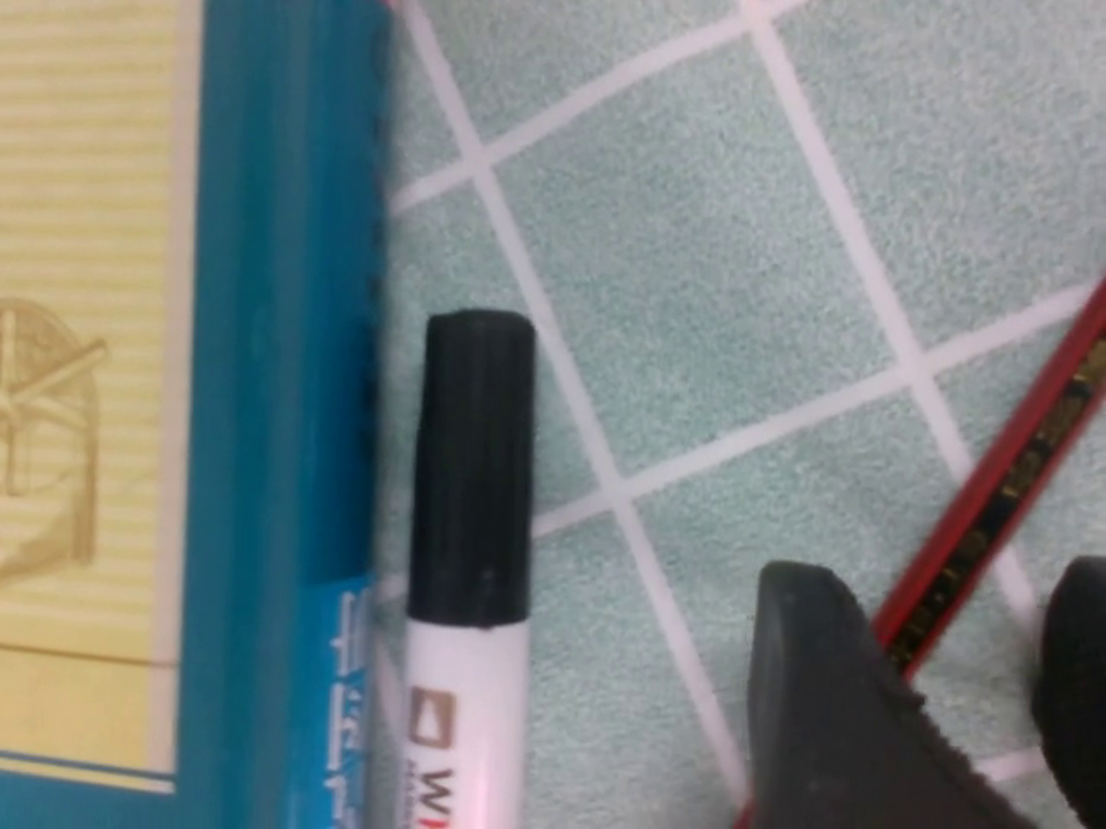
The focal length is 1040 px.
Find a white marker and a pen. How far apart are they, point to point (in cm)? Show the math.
White marker: pixel (469, 589), depth ≈ 12.8 cm
Pen: pixel (994, 501), depth ≈ 12.6 cm
Difference across the image ≈ 6.4 cm
Depth difference = 12.8 - 12.6 = 0.2 cm
Total distance = √(difference across the image² + depth difference²) = √(6.4² + 0.2²) = 6.4 cm
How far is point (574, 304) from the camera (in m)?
0.14
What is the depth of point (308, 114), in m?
0.12
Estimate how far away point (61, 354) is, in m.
0.13
